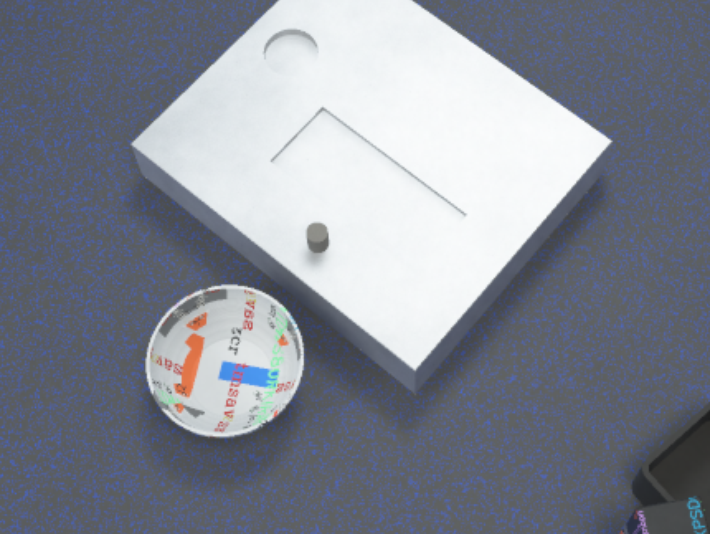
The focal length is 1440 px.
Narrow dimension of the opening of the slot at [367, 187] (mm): 46
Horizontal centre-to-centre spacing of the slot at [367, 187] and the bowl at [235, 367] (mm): 124
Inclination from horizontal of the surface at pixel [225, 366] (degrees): 0
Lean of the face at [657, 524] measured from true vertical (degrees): 90
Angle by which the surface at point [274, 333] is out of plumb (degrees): 36
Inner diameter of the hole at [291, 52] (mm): 32
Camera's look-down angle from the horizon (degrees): 68
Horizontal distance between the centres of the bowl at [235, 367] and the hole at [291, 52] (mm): 189
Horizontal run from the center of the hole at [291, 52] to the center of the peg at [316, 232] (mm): 124
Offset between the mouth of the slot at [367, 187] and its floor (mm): 4
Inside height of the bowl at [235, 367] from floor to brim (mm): 31
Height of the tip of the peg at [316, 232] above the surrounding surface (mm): 15
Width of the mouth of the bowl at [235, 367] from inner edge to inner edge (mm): 81
